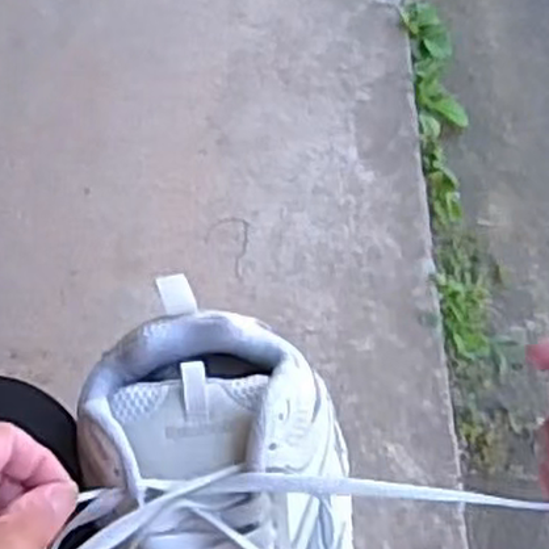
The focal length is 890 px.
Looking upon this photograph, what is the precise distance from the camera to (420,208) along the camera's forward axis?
1.045 m

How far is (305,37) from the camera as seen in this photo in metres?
1.114

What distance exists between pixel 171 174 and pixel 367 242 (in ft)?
0.753

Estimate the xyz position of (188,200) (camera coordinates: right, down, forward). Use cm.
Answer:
(-9.6, -8.3, 98.7)

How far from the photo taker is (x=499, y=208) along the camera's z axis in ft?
3.597

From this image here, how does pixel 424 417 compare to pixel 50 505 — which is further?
pixel 424 417

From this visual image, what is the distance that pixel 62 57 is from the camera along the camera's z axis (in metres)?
1.032

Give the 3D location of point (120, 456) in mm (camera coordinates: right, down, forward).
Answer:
(-67, 78, 390)

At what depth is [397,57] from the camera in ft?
3.677

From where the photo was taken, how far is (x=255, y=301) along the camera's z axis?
96.0 cm

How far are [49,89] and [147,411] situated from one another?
27.29 inches

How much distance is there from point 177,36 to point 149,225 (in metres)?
0.266

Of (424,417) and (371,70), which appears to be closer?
(424,417)

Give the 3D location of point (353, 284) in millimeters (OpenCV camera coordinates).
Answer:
(82, 8, 989)

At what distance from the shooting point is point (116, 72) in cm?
103.5

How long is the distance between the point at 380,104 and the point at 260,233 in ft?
0.777

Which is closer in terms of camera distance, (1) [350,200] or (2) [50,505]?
(2) [50,505]

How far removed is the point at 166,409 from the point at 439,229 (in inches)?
26.99

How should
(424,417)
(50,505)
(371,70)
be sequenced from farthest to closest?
(371,70)
(424,417)
(50,505)

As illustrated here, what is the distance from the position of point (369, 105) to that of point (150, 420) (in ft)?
2.477

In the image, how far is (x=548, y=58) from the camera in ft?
3.966

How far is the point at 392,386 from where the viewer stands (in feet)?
3.123

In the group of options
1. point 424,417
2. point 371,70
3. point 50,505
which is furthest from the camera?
point 371,70
